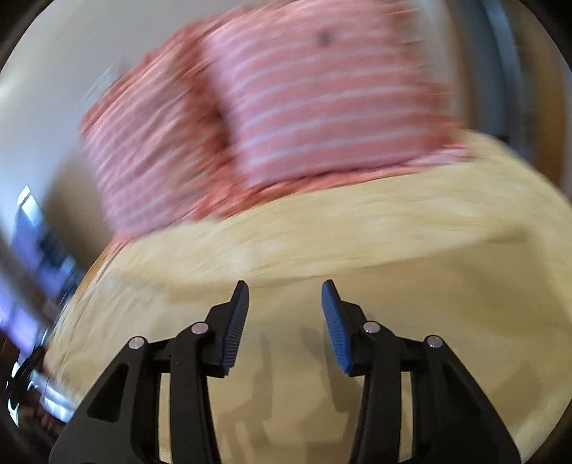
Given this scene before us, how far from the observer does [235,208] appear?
370 mm

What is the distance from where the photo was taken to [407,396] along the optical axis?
0.096 metres

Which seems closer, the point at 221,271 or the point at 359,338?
the point at 359,338

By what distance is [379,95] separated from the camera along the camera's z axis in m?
0.227

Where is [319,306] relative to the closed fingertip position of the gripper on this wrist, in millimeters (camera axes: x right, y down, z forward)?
(29, 24, 54)

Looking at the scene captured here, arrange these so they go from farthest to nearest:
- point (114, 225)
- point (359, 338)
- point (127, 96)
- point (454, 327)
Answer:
point (114, 225) → point (127, 96) → point (454, 327) → point (359, 338)

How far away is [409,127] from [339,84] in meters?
0.113

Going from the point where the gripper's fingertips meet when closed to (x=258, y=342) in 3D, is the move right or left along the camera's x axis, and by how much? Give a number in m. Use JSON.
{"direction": "left", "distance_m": 0.024}

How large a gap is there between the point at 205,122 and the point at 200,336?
1.421 feet

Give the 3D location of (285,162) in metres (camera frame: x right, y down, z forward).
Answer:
(0.002, -0.112, 0.319)

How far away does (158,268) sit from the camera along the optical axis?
0.336 meters

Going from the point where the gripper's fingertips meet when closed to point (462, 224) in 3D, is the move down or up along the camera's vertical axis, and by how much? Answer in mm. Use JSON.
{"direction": "up", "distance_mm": 50}

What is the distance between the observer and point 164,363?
2.38 inches

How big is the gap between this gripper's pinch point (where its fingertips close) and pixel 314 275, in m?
0.087

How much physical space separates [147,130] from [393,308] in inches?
20.25

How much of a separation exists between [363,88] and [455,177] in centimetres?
17.4

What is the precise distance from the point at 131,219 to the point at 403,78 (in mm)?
637

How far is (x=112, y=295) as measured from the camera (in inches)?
11.33

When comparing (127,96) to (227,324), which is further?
(127,96)

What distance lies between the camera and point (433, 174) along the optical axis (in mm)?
249

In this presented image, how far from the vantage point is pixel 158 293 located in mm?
258

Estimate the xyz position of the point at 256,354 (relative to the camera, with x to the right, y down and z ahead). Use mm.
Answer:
(-24, 101, 168)

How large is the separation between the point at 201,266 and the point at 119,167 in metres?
0.372

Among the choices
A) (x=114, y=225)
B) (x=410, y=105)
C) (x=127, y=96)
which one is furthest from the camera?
(x=114, y=225)

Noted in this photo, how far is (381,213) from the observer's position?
23.7 centimetres

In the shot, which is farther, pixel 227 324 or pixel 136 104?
pixel 136 104

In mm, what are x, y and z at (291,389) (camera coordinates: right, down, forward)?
(6, 114, 135)
